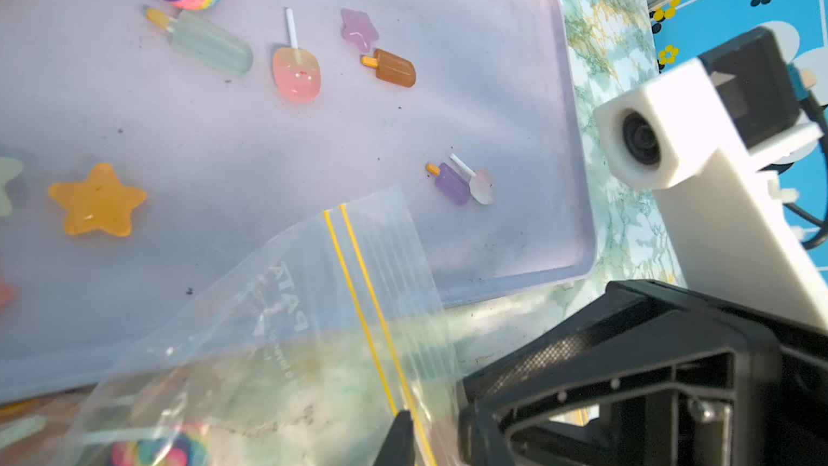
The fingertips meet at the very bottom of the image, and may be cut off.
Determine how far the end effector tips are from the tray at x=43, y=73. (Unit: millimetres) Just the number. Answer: 158
